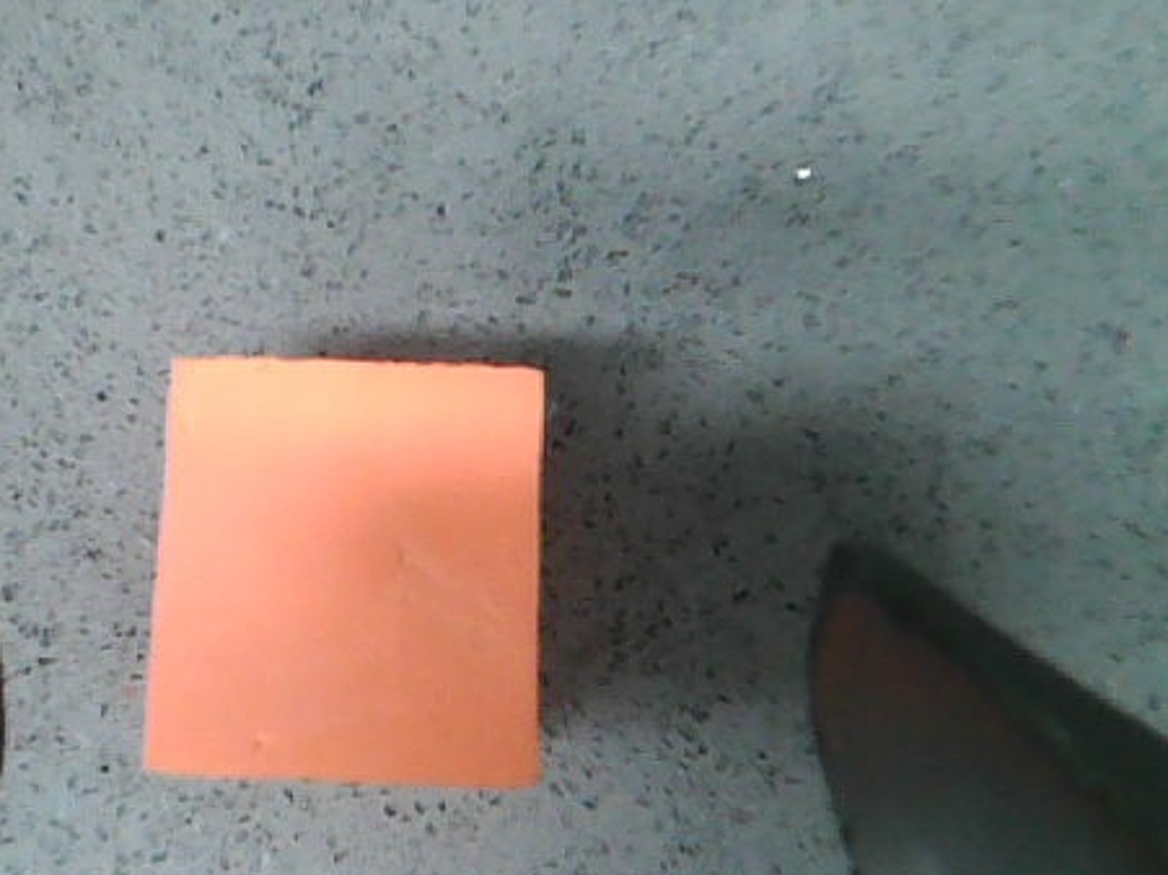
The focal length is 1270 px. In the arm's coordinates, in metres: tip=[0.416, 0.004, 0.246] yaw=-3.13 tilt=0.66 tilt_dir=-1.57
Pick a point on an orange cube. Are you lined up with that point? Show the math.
Orange cube: pixel (345, 596)
Where the gripper would land if lowered vertically: (429, 670)
Error right in the picture ≈ -0.012 m
Error up in the picture ≈ 0.011 m
Picture right, in the arm's axes = (cos(yaw), sin(yaw)) = (cos(-3.13), sin(-3.13)) = (-1.000, -0.012)
Picture up, in the arm's axes = (-sin(yaw), cos(yaw)) = (0.012, -1.000)
Move = error right × picture right + error up × picture up = -0.012 × (-1.000, -0.012) + 0.011 × (0.012, -1.000) = (0.012, -0.011) m
Target = tip + move = (0.416, 0.004) + (0.012, -0.011) = (0.428, -0.007) m
Distance to move = √(0.012² + (-0.011)²) = 0.016 m
Lined up (within 0.02 m)? 0.016 < 0.02, so yes
